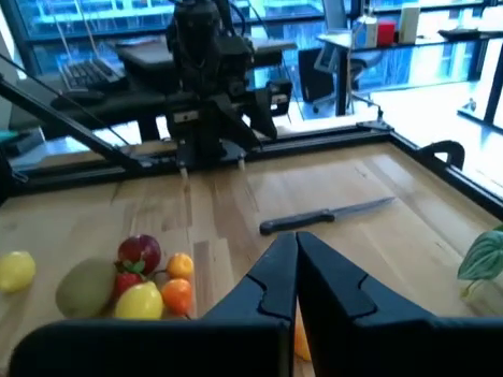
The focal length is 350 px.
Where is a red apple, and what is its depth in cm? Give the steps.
Pixel: (139, 248)
Edges: (123, 242), (159, 261)
Size in pixels = √((159 - 123)² + (261 - 242)²) = 41 px
Real size ≈ 4.7 cm
Depth = focal length × real size / size in pixels = 350 × 4.7 / 41 = 40.1 cm
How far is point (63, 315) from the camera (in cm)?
34.1
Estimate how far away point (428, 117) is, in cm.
325.2
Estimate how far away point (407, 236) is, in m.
0.449
